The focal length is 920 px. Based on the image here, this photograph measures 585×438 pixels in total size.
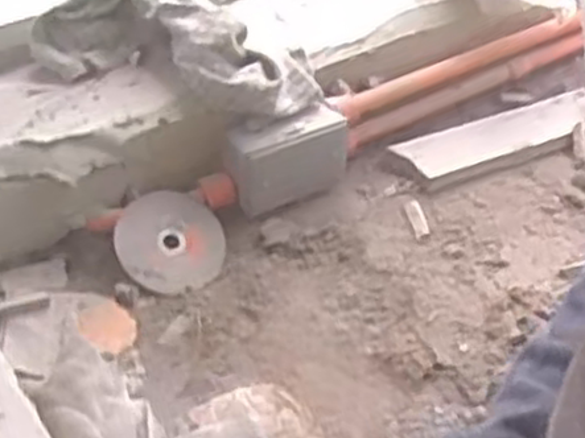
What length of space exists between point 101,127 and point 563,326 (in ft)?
1.959

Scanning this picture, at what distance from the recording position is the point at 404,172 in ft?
3.253

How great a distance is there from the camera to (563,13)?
1.087 meters

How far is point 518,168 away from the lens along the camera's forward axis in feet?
3.289

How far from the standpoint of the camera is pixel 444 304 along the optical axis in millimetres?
844

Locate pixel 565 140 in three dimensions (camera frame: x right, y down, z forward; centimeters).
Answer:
(30.1, -8.6, 102.9)

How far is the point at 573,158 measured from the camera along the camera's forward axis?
39.84 inches

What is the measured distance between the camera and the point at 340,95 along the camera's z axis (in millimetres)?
988

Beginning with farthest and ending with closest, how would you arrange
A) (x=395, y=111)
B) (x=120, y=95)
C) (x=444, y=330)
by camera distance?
(x=395, y=111) → (x=120, y=95) → (x=444, y=330)

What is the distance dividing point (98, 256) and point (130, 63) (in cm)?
19.6

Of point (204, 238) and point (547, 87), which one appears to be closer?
point (204, 238)

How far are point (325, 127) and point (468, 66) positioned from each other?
0.767 ft

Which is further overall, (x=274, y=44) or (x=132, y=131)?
(x=274, y=44)

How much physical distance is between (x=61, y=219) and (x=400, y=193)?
34.6 centimetres

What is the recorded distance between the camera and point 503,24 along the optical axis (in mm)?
1081

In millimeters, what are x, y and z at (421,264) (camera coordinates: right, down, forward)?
(125, 44, 891)

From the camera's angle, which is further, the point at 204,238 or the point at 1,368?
the point at 204,238

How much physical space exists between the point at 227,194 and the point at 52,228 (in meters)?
0.171

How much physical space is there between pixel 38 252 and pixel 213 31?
26.5 centimetres

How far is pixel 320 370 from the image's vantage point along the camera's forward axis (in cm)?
78.9

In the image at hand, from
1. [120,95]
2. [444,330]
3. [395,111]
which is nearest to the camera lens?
[444,330]

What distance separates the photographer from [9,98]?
0.918 metres

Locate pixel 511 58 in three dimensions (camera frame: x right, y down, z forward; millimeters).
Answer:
(256, -186, 1099)
